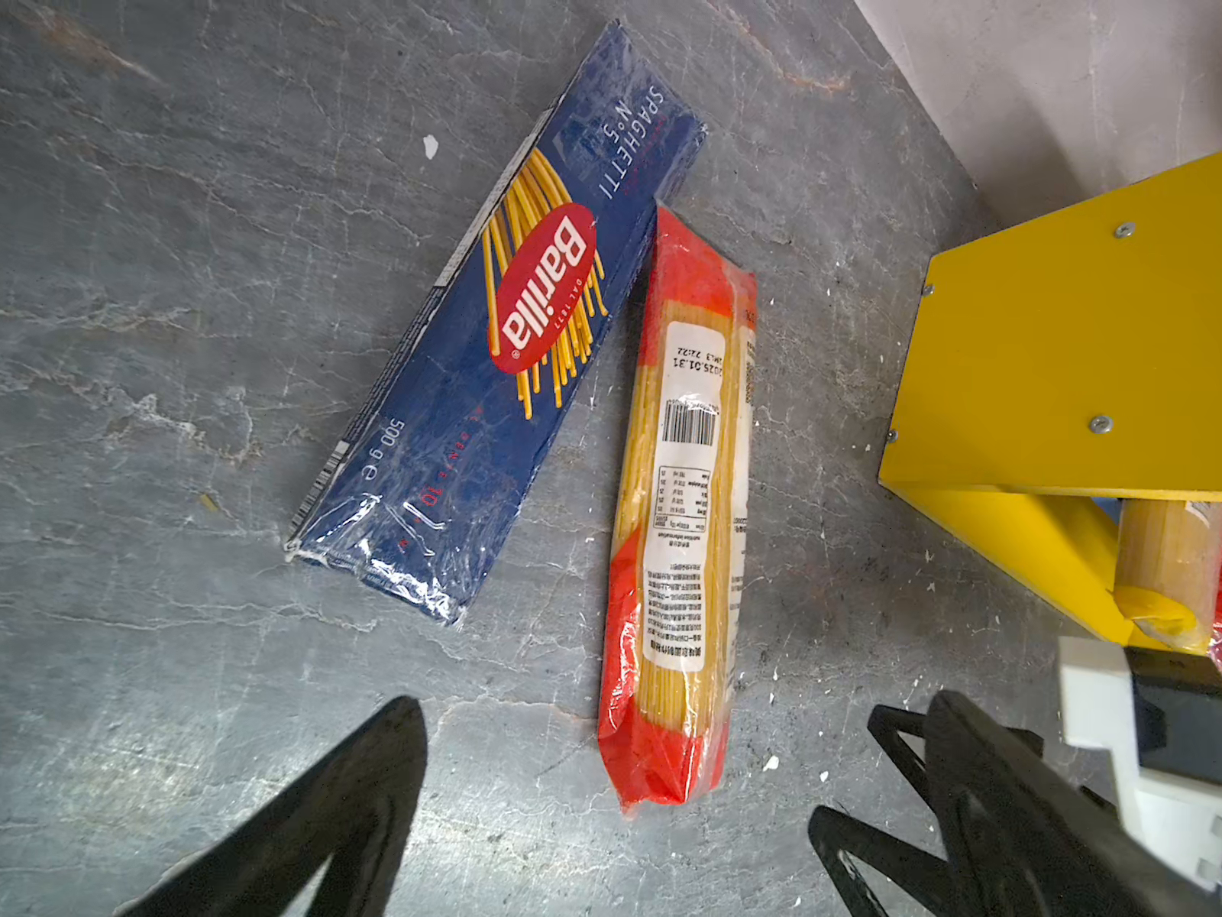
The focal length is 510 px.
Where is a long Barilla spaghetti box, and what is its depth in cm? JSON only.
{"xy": [405, 517], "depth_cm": 19.5}
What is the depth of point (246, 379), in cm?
20.1
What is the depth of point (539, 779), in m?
0.253
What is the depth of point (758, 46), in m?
0.355
